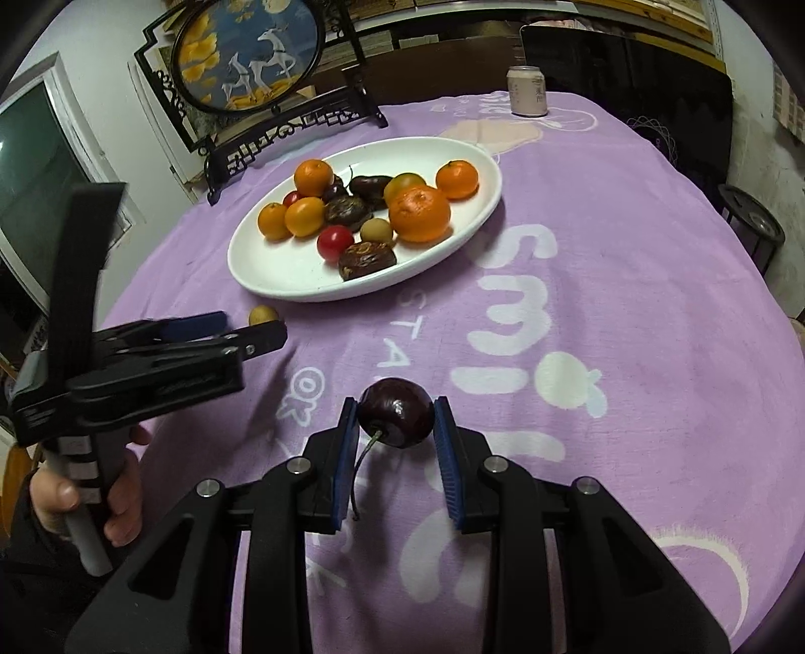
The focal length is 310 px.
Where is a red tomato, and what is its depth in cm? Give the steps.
Pixel: (336, 237)
Opposite edges: (321, 256), (346, 227)
Apparent size = √((346 - 321)² + (256 - 227)²) = 38 px
Actual size ≈ 2.8 cm
Depth = focal length × actual size / apparent size = 310 × 2.8 / 38 = 22.8 cm
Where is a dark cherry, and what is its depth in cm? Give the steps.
Pixel: (395, 407)
Opposite edges: (387, 445), (406, 380)
Apparent size = √((406 - 387)² + (445 - 380)²) = 68 px
Actual size ≈ 2.7 cm
Depth = focal length × actual size / apparent size = 310 × 2.7 / 68 = 12.3 cm
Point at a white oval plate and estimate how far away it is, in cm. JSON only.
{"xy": [289, 268], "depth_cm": 25.1}
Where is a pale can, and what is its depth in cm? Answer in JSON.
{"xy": [527, 80], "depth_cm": 33.8}
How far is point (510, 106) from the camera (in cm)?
44.3
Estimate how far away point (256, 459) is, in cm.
15.8
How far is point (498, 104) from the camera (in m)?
0.460
